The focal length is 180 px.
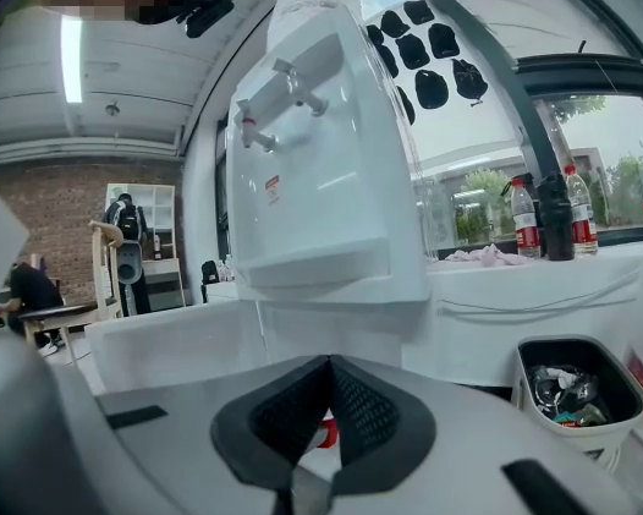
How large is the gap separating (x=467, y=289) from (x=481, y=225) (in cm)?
44.2

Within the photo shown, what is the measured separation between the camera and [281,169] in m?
0.265

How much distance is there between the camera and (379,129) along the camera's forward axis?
0.147 metres

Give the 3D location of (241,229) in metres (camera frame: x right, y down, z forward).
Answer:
(-0.134, -0.048, 0.299)

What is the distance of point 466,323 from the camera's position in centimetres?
32.5

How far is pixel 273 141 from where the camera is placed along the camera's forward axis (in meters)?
0.277

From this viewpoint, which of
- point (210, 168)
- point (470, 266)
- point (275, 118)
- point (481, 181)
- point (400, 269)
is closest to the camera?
point (400, 269)

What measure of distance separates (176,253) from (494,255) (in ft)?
10.661

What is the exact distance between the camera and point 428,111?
23.91 inches

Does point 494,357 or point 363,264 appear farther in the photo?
point 494,357

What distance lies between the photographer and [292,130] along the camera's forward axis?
250mm

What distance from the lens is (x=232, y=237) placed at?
0.990 feet

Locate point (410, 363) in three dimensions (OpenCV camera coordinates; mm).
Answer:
(99, 120, 175)

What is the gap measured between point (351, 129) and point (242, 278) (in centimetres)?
25.9

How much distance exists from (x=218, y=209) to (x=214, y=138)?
39.98 inches

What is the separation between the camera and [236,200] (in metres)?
0.300

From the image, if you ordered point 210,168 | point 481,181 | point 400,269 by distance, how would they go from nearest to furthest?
1. point 400,269
2. point 481,181
3. point 210,168

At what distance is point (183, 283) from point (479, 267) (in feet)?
10.679

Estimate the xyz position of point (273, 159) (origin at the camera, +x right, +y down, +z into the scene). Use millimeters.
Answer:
(-79, -157, 277)

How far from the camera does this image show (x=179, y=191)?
258.5 cm

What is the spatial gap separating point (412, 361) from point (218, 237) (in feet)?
7.556

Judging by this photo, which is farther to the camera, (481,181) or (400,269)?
(481,181)

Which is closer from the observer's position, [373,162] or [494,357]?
[373,162]
